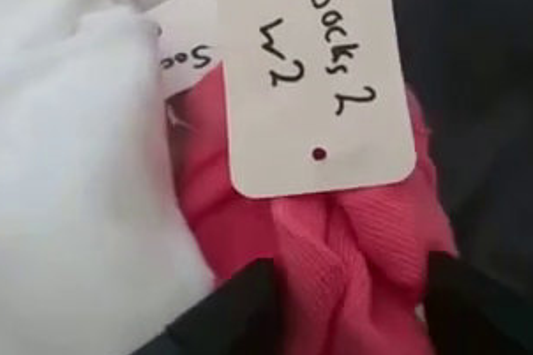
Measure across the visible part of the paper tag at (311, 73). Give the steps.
Physical size: about 3.3 cm
Endpoints: (226, 83), (398, 63)
Size in pixels = sqrt((398 - 226)^2 + (83 - 63)^2) = 173 px
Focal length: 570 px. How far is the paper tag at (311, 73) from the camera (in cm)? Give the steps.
Distance = focal length * physical size / size in pixels = 570 * 3.3 / 173 = 10.9 cm
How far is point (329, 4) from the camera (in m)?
0.112
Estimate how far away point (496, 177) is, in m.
0.160
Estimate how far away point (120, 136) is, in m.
0.109
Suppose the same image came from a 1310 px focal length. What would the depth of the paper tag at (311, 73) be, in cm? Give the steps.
Distance = focal length * physical size / size in pixels = 1310 * 3.3 / 173 = 25.0 cm
